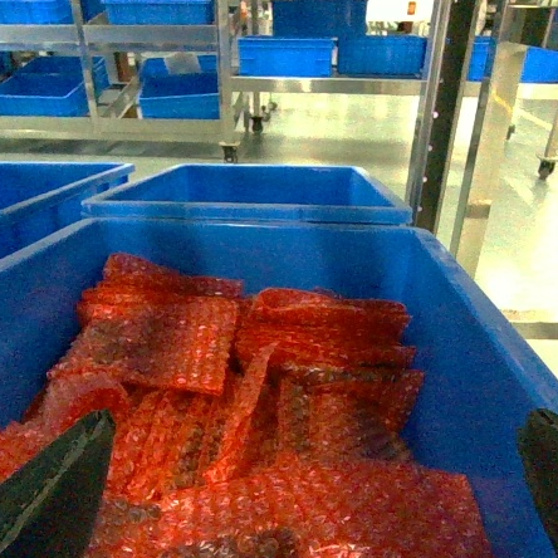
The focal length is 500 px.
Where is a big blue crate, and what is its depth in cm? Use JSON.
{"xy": [224, 189], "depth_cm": 95.4}
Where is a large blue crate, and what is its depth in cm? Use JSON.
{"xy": [25, 186], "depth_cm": 97.6}
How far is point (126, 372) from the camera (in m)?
0.369
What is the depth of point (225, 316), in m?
0.432
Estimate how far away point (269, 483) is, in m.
0.256
